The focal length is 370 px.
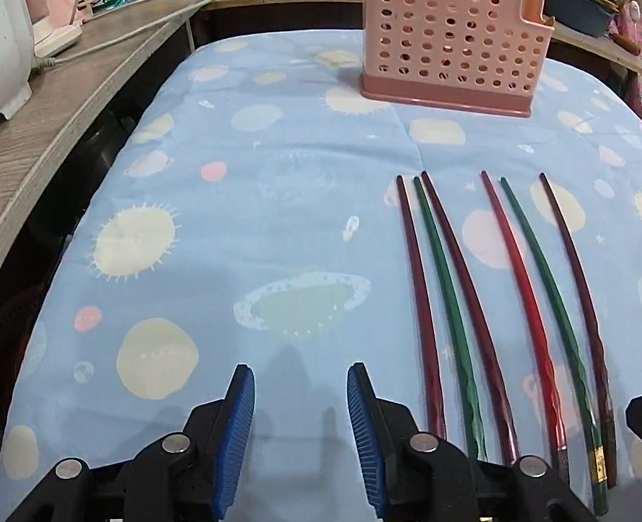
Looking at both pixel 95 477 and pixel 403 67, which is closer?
pixel 95 477

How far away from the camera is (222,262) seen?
21.5cm

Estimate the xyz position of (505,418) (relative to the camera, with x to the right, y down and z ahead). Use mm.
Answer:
(93, 77, 155)

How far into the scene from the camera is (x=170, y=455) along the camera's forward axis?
67 mm

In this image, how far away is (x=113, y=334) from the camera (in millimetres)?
185

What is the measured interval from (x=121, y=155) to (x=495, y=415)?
0.350 meters

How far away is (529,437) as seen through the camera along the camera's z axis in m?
0.149

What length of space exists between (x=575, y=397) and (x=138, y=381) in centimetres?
24.0

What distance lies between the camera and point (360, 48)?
1.370ft

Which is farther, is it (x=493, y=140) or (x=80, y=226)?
(x=493, y=140)

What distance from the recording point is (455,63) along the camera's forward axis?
28.9 centimetres

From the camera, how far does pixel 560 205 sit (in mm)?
246

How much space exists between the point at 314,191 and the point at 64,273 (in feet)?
0.610

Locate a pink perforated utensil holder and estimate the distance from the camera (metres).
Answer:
(453, 50), 0.279 metres

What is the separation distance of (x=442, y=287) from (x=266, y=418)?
0.120 m

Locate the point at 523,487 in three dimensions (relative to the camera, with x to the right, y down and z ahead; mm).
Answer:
(43, 46, 57)

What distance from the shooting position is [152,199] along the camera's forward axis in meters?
0.250

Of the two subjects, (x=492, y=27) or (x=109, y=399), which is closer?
(x=109, y=399)

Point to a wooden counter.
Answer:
[18,176]
